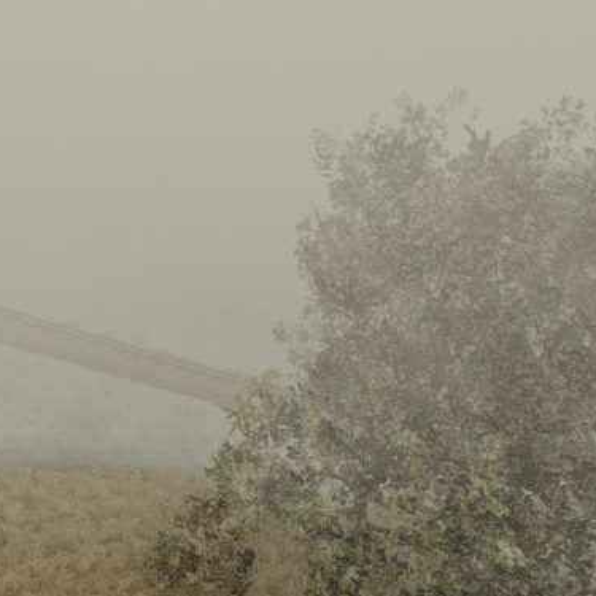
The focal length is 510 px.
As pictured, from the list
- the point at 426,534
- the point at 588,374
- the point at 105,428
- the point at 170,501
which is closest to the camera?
the point at 588,374

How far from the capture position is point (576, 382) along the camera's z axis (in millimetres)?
11564

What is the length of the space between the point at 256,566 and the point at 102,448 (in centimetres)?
882

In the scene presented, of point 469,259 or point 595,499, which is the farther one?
point 469,259

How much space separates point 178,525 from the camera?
14211mm

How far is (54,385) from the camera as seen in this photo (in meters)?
25.9

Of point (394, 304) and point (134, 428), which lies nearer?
point (394, 304)

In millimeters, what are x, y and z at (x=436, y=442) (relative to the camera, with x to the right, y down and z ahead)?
(3658, 3990, 13866)

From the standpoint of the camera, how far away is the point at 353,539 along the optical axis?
12758mm

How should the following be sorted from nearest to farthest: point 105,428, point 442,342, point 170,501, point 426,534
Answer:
point 426,534 < point 442,342 < point 170,501 < point 105,428

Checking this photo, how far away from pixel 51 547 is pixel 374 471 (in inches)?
409

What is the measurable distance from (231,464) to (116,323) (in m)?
32.2

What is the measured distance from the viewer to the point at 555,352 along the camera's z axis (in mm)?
11852

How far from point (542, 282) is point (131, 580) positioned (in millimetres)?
13381

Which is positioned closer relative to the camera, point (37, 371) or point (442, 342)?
point (442, 342)

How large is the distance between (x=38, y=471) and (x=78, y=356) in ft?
48.2

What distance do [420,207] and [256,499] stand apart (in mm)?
9011

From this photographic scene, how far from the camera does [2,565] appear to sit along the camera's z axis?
12.2 m

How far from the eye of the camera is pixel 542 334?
37.3ft

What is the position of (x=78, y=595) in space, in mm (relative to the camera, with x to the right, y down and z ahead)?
(-5898, 8001, 12002)
